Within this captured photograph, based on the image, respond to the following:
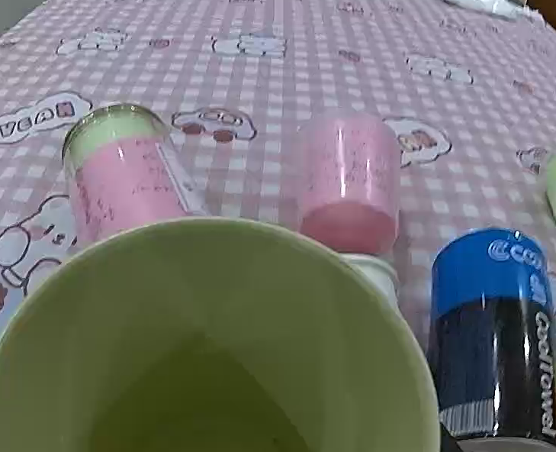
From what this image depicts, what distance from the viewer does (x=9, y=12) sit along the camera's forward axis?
1.254m

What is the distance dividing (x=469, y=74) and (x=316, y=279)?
0.477 m

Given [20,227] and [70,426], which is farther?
[20,227]

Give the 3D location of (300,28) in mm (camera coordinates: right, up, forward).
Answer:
(33, 231, 521)

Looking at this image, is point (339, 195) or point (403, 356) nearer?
point (403, 356)

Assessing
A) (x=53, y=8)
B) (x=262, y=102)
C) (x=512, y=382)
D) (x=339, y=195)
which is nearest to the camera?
(x=512, y=382)

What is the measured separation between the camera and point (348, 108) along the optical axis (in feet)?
1.315

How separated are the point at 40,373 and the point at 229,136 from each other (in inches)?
11.43

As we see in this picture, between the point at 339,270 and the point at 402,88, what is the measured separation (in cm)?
39.1

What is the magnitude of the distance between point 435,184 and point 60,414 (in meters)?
0.308

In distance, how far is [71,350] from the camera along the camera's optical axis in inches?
3.66

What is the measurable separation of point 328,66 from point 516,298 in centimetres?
33.3

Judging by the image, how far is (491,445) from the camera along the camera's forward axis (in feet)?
0.478

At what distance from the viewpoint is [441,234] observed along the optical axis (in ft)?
0.993

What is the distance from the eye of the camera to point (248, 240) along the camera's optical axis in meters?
0.098

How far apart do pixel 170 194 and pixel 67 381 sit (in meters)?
0.129

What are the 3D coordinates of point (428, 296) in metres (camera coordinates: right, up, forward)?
(0.089, -0.040, 0.267)

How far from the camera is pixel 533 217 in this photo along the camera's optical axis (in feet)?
1.073

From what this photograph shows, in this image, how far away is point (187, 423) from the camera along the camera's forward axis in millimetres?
133

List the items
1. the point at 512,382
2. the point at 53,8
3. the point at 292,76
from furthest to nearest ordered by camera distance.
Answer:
the point at 53,8, the point at 292,76, the point at 512,382

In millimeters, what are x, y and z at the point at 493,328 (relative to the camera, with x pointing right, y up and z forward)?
(91, -41, 179)

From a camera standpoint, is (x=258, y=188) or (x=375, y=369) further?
(x=258, y=188)

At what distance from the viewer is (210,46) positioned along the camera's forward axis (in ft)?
1.539
